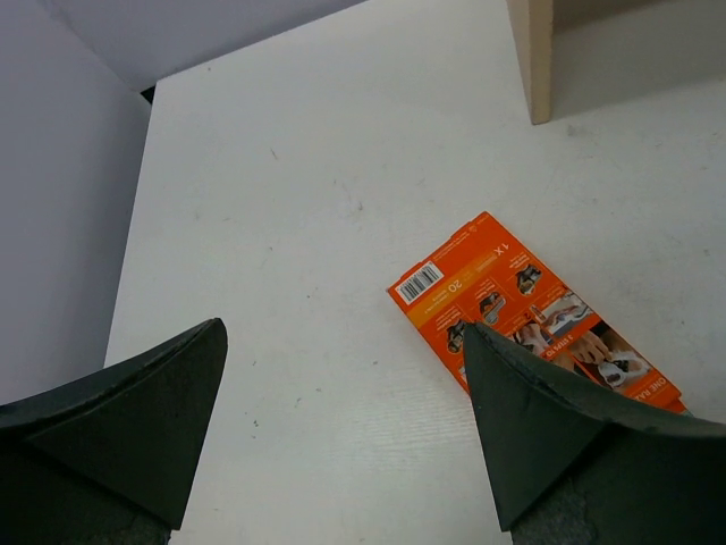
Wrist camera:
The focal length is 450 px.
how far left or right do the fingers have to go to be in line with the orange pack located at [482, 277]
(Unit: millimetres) 91 millimetres right, roughly.
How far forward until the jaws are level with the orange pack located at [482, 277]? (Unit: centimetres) Something like 12.4 centimetres.
